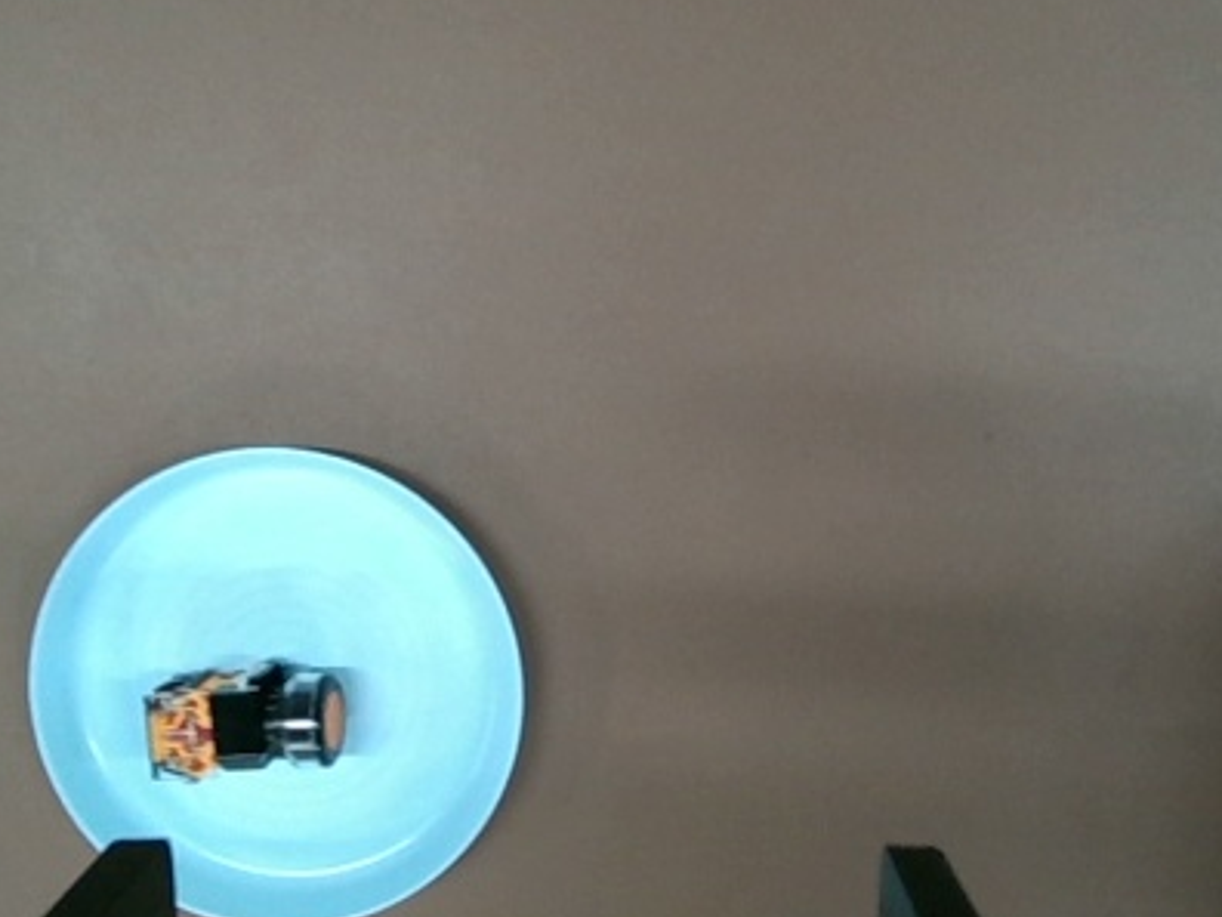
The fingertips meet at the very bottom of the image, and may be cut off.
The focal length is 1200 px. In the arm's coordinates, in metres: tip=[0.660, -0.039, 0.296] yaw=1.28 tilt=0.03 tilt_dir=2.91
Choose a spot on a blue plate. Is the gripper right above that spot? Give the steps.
Blue plate: at (245, 554)
Where the gripper would land: (578, 572)
Offset right in the image ≈ -0.126 m
Offset up in the image ≈ 0.010 m
Image right, in the arm's axes = (cos(yaw), sin(yaw)) = (cos(1.28), sin(1.28)) = (0.287, 0.958)
Image up, in the arm's axes = (-sin(yaw), cos(yaw)) = (-0.958, 0.287)
Move = offset right · image right + offset up · image up = -0.126 · (0.287, 0.958) + 0.010 · (-0.958, 0.287) = (-0.046, -0.118) m
Target = tip + move = (0.660, -0.039) + (-0.046, -0.118) = (0.614, -0.157) m
Distance to move = √((-0.046)² + (-0.118)²) = 0.127 m
Lined up (within 0.02 m)? 0.127 ≥ 0.02, so no
